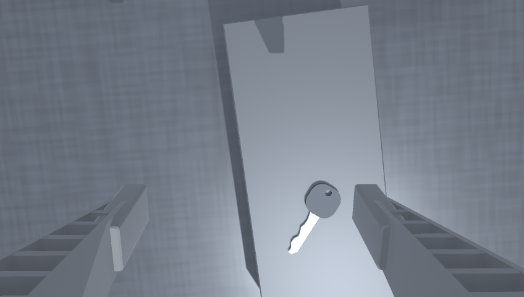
the box located at (x=307, y=144) horizontal side vs hand = right
gripper advance needed to reach the box located at (x=307, y=144) = 0.109 m
TCP approach distance the key located at (x=317, y=210) = 0.100 m
claw alignment to the key located at (x=317, y=210) = right by 0.040 m / down by 0.051 m
the point at (x=154, y=88) up/down from approach axis (gripper frame) = up by 0.013 m
the point at (x=154, y=88) left/right of gripper = left
the point at (x=367, y=84) in-plane fingertip correction = right by 0.070 m / up by 0.025 m
